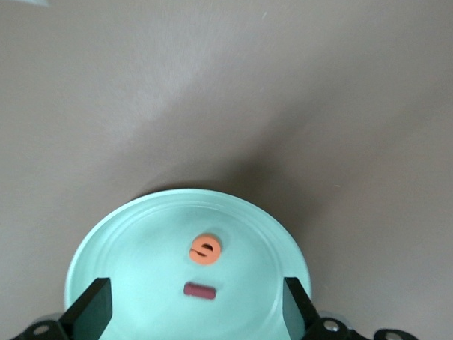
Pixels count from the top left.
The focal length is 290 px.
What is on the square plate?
The plate is round, with two small items on it.
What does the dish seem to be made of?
It looks like it's made of plastic.
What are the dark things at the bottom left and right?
The gripper's black fingers
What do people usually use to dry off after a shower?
A towel
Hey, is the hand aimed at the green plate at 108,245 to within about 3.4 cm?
No
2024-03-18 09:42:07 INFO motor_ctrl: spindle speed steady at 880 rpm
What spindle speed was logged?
The logged spindle speed was 880 rpm.
